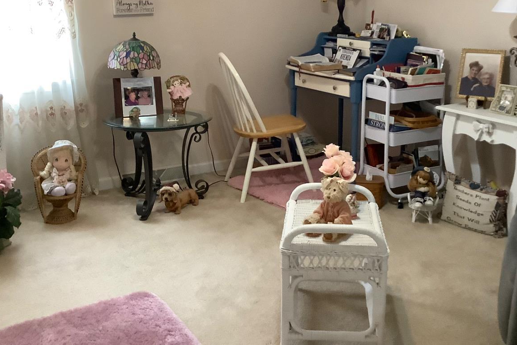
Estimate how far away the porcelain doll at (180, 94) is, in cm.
369.5
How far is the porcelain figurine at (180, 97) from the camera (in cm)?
369.5
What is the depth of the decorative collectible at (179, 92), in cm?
369.5
